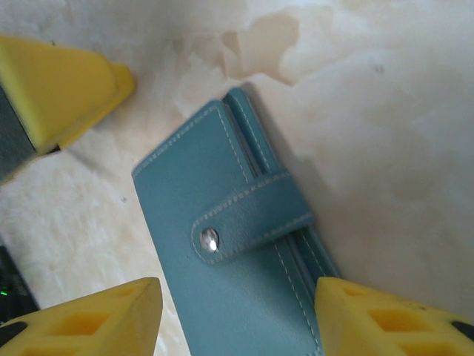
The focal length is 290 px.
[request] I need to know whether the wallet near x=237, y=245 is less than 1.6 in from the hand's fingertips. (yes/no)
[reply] Yes.
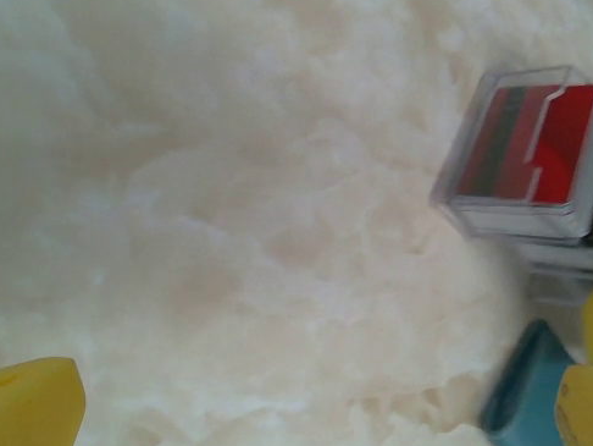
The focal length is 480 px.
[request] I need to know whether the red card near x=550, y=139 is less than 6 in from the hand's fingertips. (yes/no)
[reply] No.
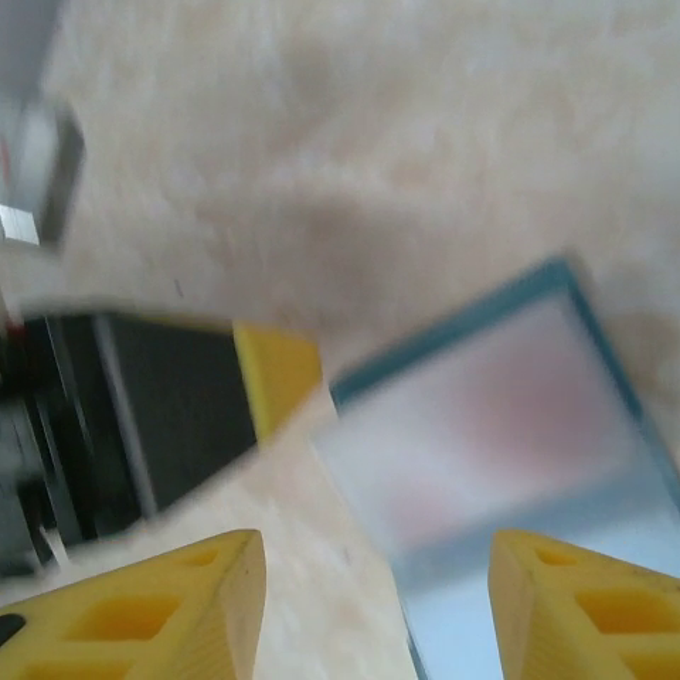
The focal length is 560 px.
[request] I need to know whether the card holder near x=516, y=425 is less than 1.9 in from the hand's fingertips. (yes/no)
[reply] No.
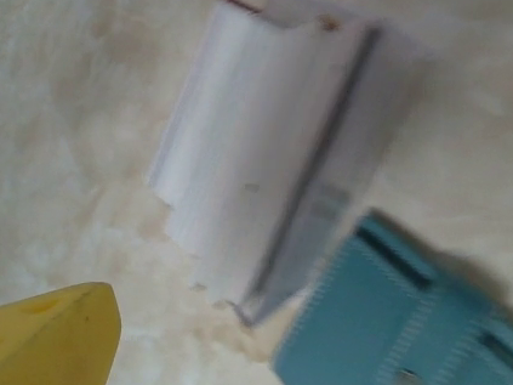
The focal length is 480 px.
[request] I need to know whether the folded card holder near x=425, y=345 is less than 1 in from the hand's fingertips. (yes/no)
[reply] No.
